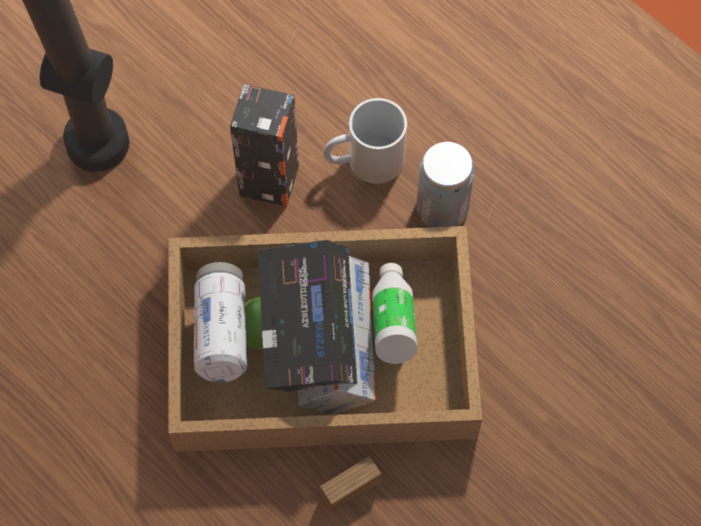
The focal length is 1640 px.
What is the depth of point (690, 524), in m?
2.008
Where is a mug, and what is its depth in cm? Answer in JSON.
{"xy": [373, 131], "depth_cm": 221.6}
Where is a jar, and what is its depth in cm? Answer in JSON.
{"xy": [220, 323], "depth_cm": 199.1}
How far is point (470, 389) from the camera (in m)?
2.000
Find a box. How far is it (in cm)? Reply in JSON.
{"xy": [307, 316], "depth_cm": 197.1}
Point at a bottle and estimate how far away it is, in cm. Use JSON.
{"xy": [393, 316], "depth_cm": 200.7}
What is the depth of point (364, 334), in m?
2.041
